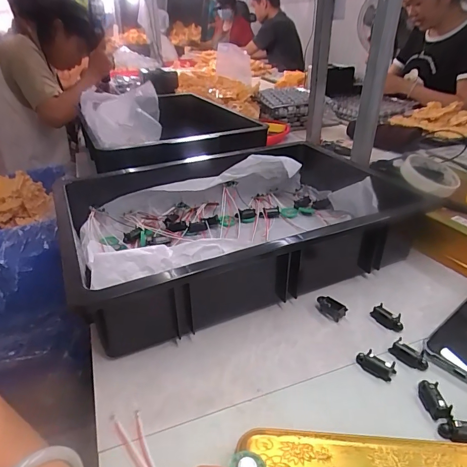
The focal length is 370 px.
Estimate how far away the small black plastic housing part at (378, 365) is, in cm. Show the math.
Endpoints: (357, 354), (394, 374)
Actual size ≈ 4.1 cm
Size in the image = √((394 − 357)² + (374 − 354)²) = 42 px
Depth = focal length × actual size / size in the image = 370 × 4.1 / 42 = 36.1 cm
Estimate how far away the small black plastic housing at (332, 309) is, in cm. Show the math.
Endpoints: (316, 298), (344, 316)
Actual size ≈ 3.8 cm
Size in the image = √((344 − 316)² + (316 − 298)²) = 33 px
Depth = focal length × actual size / size in the image = 370 × 3.8 / 33 = 42.6 cm
